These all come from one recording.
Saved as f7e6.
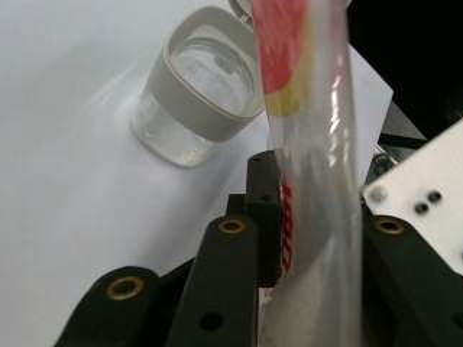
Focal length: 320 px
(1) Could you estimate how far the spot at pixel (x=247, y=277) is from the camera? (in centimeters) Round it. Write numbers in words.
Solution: six centimetres
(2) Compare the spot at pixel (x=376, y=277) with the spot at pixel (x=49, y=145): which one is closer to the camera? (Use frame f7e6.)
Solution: the spot at pixel (x=376, y=277)
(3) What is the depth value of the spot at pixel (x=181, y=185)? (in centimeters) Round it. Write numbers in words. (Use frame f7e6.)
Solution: twenty-seven centimetres
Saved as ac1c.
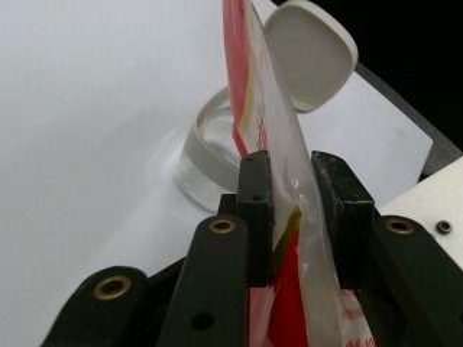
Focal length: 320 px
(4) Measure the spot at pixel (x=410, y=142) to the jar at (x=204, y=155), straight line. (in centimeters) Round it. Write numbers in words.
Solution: thirty-six centimetres
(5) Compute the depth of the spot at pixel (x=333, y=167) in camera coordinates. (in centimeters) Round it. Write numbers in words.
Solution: nine centimetres
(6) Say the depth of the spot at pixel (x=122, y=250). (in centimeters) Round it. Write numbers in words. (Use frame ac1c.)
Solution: twenty-eight centimetres
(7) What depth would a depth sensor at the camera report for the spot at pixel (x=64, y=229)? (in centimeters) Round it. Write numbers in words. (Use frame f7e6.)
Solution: twenty-three centimetres
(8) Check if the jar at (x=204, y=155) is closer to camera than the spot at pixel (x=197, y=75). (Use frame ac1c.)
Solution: yes
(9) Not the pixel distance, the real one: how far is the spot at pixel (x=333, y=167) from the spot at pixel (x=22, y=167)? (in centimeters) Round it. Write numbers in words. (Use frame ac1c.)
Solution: twenty-nine centimetres
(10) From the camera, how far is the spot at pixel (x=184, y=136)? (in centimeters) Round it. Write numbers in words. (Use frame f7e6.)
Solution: twenty-three centimetres
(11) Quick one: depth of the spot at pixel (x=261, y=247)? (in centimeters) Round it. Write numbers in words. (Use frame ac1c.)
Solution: eight centimetres
